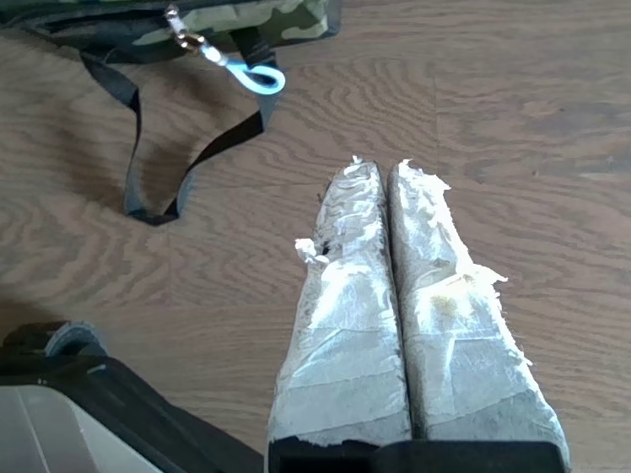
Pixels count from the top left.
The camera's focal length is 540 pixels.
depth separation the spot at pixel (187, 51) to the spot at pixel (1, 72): 9.6 cm.
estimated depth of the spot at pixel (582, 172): 56.2 cm.
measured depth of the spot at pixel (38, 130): 63.5 cm.
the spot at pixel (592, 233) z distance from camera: 56.3 cm.
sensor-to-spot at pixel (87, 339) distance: 58.9 cm.
